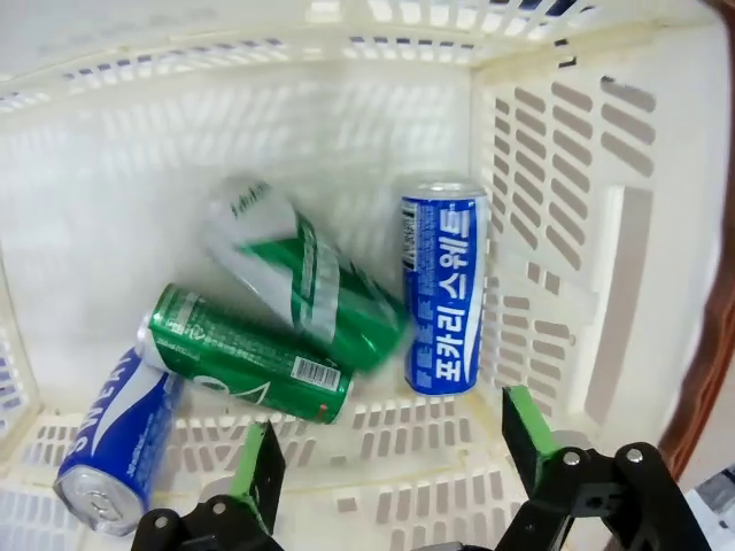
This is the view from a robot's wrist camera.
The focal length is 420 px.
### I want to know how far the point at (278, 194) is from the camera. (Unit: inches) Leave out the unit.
9.7

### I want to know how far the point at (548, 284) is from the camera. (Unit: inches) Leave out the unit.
7.9

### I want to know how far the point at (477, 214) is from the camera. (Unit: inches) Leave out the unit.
9.6

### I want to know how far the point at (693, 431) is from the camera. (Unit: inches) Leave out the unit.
4.2

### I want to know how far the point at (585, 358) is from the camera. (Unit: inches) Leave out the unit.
6.7

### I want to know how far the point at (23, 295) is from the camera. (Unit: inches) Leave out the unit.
9.1

